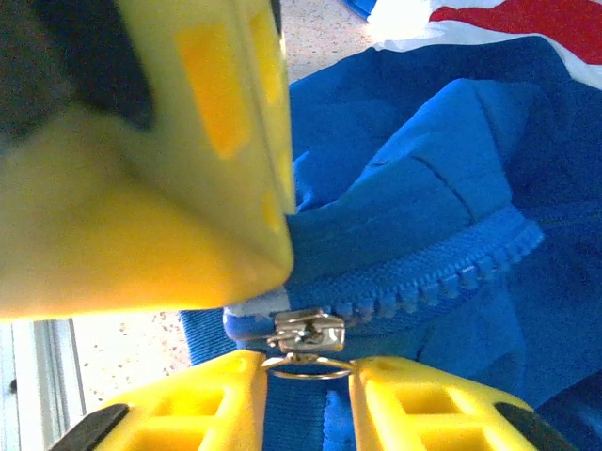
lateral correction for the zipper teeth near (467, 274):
right by 2.6 centimeters
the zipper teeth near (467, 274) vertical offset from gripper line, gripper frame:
up by 3.9 centimeters
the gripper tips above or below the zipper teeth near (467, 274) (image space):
below
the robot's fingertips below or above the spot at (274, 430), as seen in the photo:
above
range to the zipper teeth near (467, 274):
6.0 centimeters
